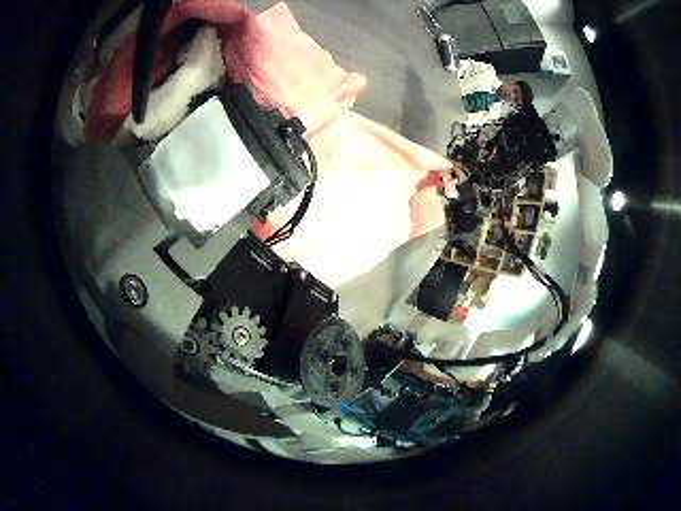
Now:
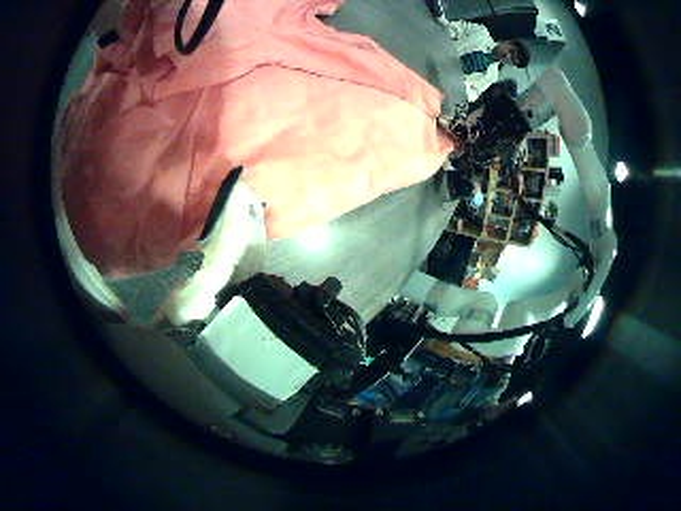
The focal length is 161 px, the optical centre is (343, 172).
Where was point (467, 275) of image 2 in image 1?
[456, 303]
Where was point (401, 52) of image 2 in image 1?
[406, 124]
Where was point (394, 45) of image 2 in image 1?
[401, 119]
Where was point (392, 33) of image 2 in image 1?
[401, 105]
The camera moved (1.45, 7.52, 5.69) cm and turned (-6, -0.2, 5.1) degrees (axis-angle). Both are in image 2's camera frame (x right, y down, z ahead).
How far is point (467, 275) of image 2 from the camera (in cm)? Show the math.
Match in image 1: (456, 303)
Lens distortion: too large to triangulate
Estimated depth ≈ 186.4 cm
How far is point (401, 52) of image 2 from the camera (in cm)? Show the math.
Match in image 1: (406, 124)
Lens distortion: too large to triangulate
Estimated depth ≈ 23.5 cm
